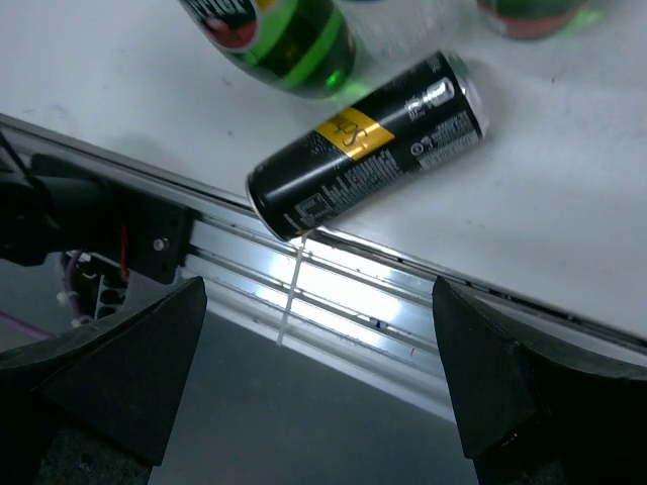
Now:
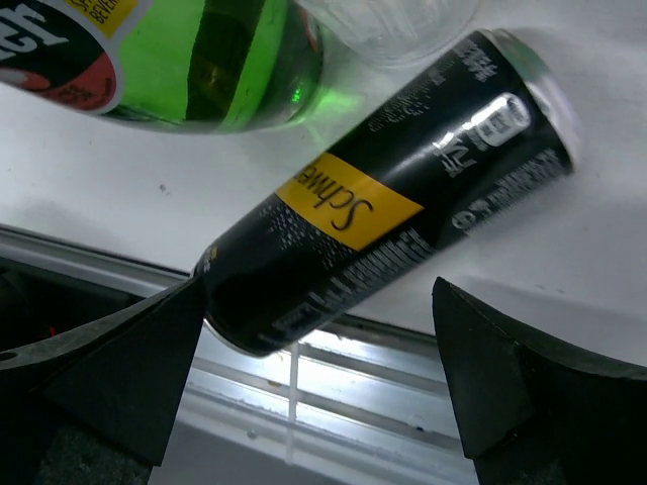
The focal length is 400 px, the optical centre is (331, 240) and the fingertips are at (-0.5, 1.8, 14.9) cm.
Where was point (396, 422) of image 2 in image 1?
[362, 316]
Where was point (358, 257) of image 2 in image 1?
[354, 164]
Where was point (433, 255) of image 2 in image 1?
[399, 174]
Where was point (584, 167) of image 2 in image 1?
[489, 139]
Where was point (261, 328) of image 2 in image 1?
[286, 209]
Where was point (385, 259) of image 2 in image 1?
[370, 168]
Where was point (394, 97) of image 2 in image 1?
[390, 81]
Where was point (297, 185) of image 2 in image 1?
[326, 123]
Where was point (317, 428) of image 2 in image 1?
[305, 318]
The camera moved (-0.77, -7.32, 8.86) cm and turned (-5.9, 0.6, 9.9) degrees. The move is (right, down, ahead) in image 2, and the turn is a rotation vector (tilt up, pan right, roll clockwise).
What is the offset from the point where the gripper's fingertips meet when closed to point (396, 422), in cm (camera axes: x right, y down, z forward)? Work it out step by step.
Match in image 1: (362, 316)
Lens distortion: small
With the camera's turn undone = (362, 316) rotated by (5.9, -0.6, -9.9) degrees = (366, 268)
Parallax in y = 268 - 422 = -154 px
Pixels from centre = 268 - 240 = 28 px
Depth = (focal length × move down - pixels from centre × move ahead) / parallax = (400 × (-7.32) - 28 × 8.86) / (-154) = (-2928 - 248.08) / (-154) = -3176.08 / (-154) = 20.6 cm
Right of the camera = (x - centre x) × depth / focal length = (396 - 331) × 20.6 / 400 = 3.3 cm
Down from the camera = (y - centre y) × depth / focal length = (422 - 240) × 20.6 / 400 = 9.4 cm
From the fingertips = (right, down, depth) - fingertips = (3.3, 9.4, 20.6) - (-0.5, 1.8, 14.9) = (3.8, 7.6, 5.7) cm
Is that point where the fingertips would close? no
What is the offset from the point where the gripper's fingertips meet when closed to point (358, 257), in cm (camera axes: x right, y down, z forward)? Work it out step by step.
Match in image 1: (354, 164)
Lens distortion: small
With the camera's turn undone = (354, 164) rotated by (5.9, -0.6, -9.9) degrees = (333, 118)
Parallax in y = 118 - 257 = -139 px
Pixels from centre = 118 - 240 = -122 px
Depth = (focal length × move down - pixels from centre × move ahead) / parallax = (400 × (-7.32) - (-122) × 8.86) / (-139) = (-2928 - (-1080.92)) / (-139) = -1847.08 / (-139) = 13.3 cm
Right of the camera = (x - centre x) × depth / focal length = (358 - 331) × 13.3 / 400 = 0.9 cm
Down from the camera = (y - centre y) × depth / focal length = (257 - 240) × 13.3 / 400 = 0.6 cm
From the fingertips = (right, down, depth) - fingertips = (0.9, 0.6, 13.3) - (-0.5, 1.8, 14.9) = (1.4, -1.2, -1.6) cm
Is that point where the fingertips would close? no
